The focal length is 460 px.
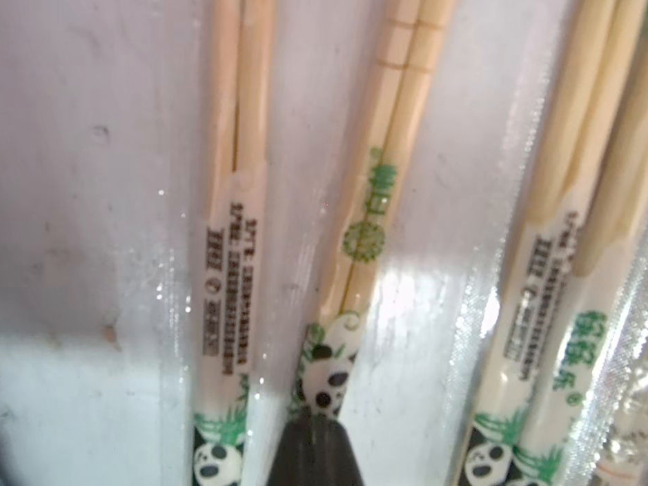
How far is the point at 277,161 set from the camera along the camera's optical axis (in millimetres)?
81

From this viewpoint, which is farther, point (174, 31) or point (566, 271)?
point (566, 271)

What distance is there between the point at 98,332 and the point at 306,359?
4.3 cm

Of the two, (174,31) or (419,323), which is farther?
(419,323)

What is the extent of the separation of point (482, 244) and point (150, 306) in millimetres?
66

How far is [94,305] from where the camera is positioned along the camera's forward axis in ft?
0.306

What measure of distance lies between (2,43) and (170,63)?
0.088ft

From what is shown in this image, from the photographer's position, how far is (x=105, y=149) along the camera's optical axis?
0.257 ft

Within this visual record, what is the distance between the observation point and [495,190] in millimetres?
85

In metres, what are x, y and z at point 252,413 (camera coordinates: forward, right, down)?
(0.109, -0.016, 0.035)

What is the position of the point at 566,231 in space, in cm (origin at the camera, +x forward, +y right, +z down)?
(8.8, 4.5, -0.2)

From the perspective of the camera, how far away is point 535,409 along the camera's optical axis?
0.357ft

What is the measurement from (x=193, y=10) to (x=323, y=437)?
0.074 metres

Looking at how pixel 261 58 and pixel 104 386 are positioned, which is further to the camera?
pixel 104 386

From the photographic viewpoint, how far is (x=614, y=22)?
71 mm

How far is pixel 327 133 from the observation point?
0.079 metres

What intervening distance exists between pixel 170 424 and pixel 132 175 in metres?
0.057

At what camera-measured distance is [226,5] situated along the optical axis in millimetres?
68

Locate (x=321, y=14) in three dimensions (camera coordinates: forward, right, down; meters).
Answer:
(0.070, 0.000, -0.034)

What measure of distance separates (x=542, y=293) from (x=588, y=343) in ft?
0.052

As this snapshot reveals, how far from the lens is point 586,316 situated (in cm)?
9.7
